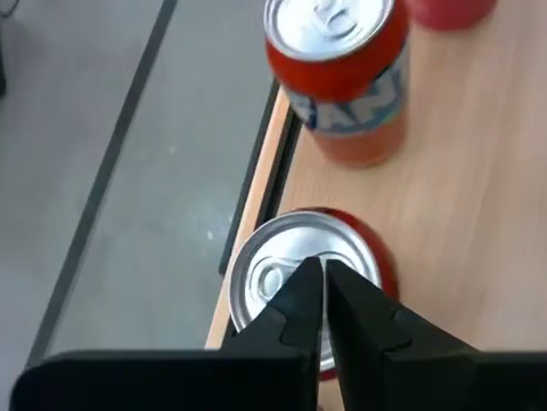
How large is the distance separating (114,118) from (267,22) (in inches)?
61.22

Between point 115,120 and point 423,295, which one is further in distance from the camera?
point 115,120

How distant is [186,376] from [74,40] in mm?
2089

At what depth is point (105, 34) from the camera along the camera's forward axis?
66.31 inches

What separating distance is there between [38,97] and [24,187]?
0.43 metres

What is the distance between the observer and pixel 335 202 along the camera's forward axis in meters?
0.26

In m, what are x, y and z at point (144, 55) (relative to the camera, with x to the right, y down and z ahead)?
(-0.542, -0.629, 1.572)

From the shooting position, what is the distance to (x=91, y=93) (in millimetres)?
1625

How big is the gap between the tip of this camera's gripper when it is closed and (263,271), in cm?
3.0

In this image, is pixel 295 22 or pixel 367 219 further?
pixel 367 219

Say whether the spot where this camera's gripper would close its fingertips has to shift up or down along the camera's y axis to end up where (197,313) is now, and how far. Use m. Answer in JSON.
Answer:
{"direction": "down", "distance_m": 0.333}

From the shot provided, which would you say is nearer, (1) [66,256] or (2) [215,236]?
(2) [215,236]

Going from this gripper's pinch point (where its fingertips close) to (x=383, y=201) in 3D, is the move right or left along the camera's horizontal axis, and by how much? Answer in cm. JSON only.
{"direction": "right", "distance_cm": 5.9}

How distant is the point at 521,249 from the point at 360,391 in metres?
0.19

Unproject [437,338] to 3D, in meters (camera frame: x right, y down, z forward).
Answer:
(0.027, 0.022, 0.059)

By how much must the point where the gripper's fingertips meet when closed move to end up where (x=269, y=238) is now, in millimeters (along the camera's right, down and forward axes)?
(-16, -8, 27)

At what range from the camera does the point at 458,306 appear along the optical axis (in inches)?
8.45

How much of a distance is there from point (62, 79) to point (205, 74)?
756 millimetres

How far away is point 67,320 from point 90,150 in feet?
2.20

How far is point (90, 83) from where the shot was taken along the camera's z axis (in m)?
1.64

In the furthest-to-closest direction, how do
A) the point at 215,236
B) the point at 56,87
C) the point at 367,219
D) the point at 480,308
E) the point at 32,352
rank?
1. the point at 56,87
2. the point at 32,352
3. the point at 215,236
4. the point at 367,219
5. the point at 480,308

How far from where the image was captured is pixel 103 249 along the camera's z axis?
140.8 centimetres

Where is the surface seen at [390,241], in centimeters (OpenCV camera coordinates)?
(7.6, 2.3, 23.7)

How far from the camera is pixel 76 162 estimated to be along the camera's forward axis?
155.8 centimetres

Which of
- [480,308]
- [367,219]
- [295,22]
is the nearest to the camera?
[295,22]

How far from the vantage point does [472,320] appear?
0.691 ft

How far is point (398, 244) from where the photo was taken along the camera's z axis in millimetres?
234
